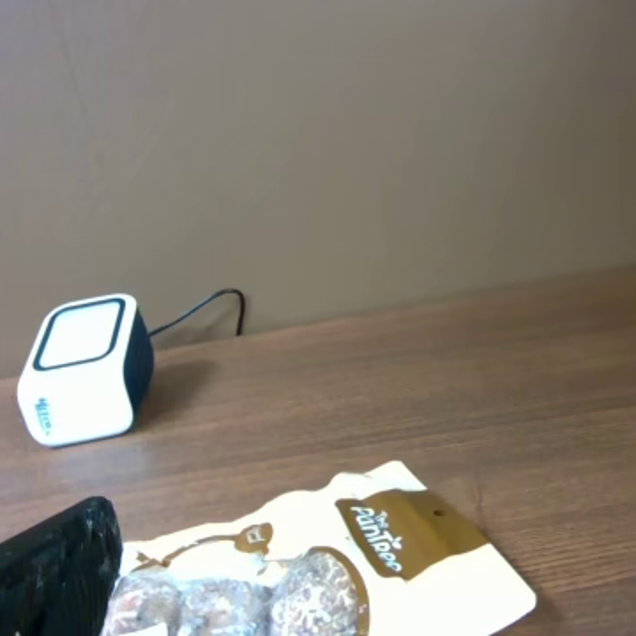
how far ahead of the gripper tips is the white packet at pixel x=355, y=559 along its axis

Approx. 14.2 cm.

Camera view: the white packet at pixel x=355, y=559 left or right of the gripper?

Left, I think.

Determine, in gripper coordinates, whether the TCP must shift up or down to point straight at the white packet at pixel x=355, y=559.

It's down in the gripper's frame.

